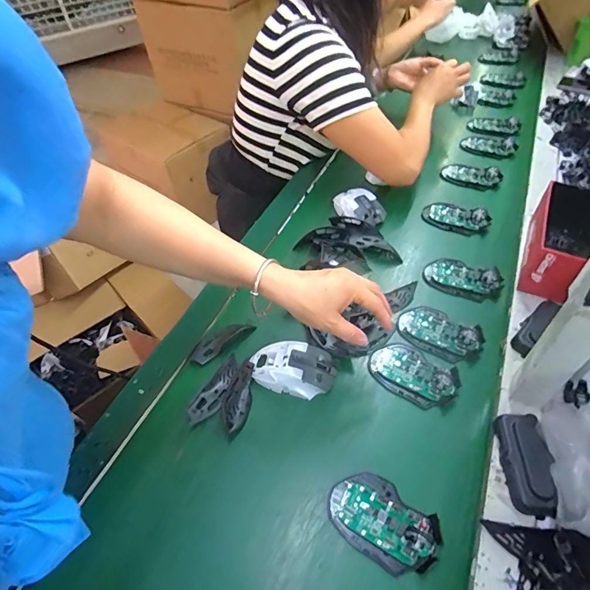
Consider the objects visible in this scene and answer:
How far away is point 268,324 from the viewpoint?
597 mm

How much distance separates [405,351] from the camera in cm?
55.5

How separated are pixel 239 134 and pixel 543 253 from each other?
63.2 cm

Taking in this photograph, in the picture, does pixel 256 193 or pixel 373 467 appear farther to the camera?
pixel 256 193

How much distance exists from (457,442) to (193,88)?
186.5 centimetres

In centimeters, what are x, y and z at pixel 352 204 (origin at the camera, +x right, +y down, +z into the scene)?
(10.6, -16.8, 73.9)

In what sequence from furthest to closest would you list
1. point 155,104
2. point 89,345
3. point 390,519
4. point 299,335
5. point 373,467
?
point 155,104, point 89,345, point 299,335, point 373,467, point 390,519

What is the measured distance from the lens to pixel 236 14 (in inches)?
62.81

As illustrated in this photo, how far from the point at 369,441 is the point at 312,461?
7.5 centimetres

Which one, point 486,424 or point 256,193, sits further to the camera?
point 256,193

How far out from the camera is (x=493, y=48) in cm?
122.4

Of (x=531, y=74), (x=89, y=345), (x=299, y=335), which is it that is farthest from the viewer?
(x=89, y=345)

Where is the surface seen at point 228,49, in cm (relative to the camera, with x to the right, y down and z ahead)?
(-27.5, -101.3, 164.8)

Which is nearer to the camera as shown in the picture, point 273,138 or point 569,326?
point 569,326

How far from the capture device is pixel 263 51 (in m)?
0.734

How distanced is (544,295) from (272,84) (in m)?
0.592

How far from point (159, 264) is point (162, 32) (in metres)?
1.729

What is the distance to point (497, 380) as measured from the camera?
52.7 centimetres

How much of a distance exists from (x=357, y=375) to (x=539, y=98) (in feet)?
3.040

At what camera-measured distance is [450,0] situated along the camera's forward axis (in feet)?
3.941

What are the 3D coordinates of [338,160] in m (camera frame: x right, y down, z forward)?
(0.097, -0.304, 0.903)

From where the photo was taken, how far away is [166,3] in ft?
5.195

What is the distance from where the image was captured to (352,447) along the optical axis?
1.632 ft
